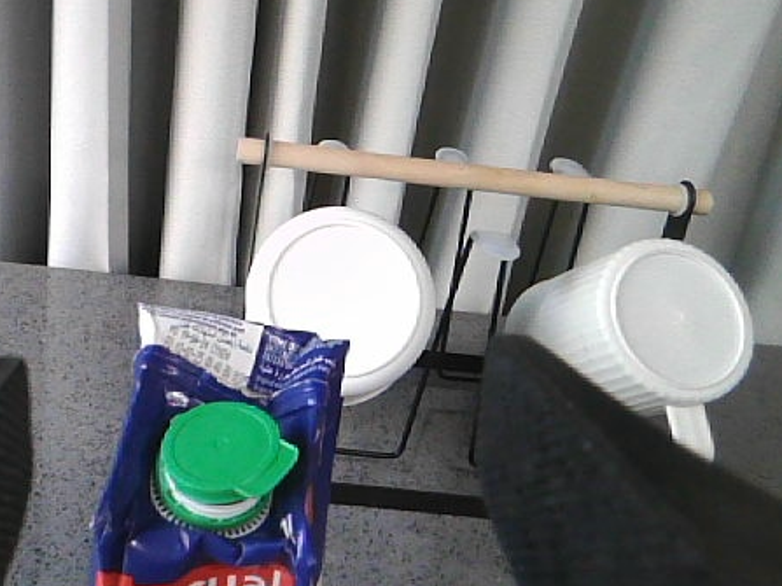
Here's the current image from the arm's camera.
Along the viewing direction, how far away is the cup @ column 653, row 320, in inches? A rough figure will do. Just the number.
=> 15
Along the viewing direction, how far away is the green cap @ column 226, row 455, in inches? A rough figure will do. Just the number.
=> 9
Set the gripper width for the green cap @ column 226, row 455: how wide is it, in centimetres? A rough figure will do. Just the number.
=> 3
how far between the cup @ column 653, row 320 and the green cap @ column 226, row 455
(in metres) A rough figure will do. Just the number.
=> 0.25
